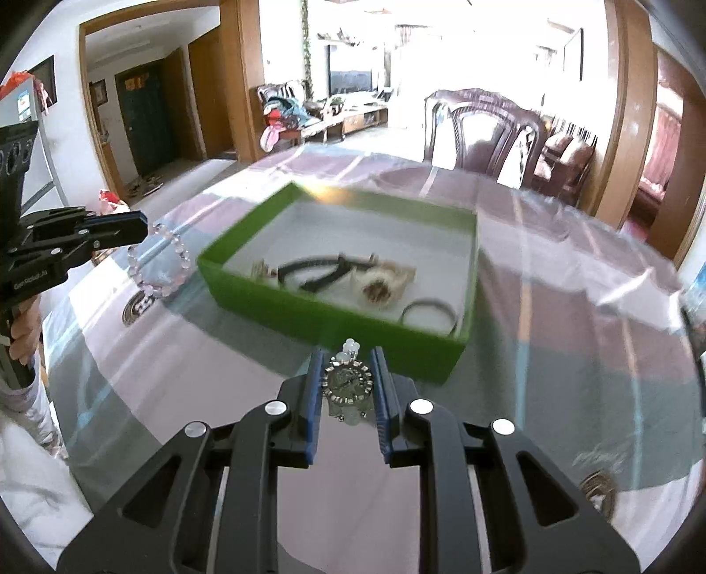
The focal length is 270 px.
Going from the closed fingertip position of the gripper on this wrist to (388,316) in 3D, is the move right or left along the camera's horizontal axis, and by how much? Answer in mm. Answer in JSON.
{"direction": "right", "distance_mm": 40}

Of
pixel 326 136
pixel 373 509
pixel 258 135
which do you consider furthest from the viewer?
pixel 326 136

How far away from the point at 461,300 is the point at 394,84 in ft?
19.379

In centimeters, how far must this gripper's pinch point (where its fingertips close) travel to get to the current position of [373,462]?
11.6

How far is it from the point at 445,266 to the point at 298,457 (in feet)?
1.035

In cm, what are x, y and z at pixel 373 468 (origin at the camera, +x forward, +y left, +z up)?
(17.9, -1.9, -14.2)

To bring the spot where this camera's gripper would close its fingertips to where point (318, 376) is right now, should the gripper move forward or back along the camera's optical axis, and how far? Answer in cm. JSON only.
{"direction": "back", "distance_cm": 3.0}

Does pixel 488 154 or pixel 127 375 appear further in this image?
pixel 488 154

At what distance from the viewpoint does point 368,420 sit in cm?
20.9

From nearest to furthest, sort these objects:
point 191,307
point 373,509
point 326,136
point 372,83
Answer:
point 373,509 → point 191,307 → point 326,136 → point 372,83

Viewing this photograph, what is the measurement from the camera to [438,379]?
0.223 meters

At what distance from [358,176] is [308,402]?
1.846ft

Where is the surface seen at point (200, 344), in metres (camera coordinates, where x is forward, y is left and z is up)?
(0.266, 0.165, -0.063)

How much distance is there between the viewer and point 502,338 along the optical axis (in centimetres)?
25.3

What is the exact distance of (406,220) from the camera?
35.5cm

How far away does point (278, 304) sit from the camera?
0.781 ft

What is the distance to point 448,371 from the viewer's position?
20.8 centimetres

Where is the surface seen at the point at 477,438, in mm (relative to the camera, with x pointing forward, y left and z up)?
(66, -39, -46)

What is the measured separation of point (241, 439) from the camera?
6.2cm

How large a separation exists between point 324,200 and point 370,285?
0.585 feet

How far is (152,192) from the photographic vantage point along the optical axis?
2.788 m

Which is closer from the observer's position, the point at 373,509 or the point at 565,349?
the point at 373,509

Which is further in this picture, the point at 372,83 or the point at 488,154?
the point at 372,83

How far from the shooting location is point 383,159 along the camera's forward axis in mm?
653

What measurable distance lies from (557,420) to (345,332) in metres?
0.229

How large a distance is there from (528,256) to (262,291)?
384mm

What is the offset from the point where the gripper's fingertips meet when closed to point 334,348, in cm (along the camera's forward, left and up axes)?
(12.4, 1.5, -2.1)
